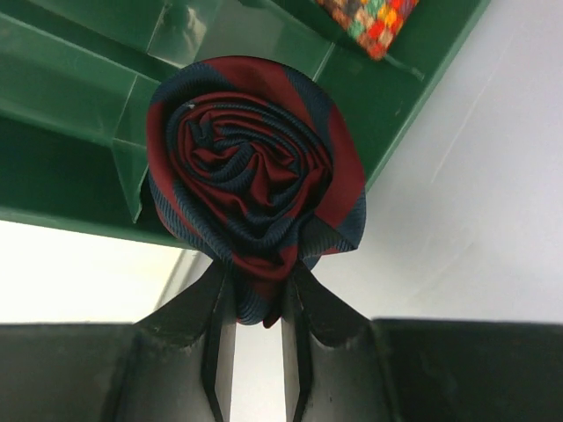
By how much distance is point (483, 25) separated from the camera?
19.5 cm

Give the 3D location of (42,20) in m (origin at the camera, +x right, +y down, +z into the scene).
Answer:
(-0.105, -0.084, 0.161)

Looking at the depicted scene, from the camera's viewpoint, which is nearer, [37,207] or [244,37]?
[37,207]

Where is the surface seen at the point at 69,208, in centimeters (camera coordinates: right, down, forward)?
(-8.8, -0.1, 15.4)

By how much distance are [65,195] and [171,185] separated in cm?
7.0

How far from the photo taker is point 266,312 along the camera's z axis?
0.121 m

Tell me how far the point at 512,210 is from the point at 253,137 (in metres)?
0.119

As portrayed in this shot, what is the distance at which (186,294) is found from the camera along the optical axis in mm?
97

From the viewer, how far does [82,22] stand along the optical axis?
178 mm

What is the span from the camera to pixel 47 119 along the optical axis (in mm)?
193

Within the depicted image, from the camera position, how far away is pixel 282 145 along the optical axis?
0.126 m

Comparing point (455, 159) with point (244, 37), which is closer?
point (455, 159)

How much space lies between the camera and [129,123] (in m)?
0.205

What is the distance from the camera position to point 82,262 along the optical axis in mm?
252

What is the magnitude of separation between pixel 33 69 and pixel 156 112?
0.105m

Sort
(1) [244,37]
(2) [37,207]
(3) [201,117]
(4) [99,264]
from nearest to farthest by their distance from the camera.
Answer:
(3) [201,117], (2) [37,207], (1) [244,37], (4) [99,264]

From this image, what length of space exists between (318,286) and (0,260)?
0.217 m

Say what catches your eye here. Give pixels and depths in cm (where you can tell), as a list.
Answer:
- multicoloured tie [366,22]
- green compartment tray [2,132]: 17.3 cm
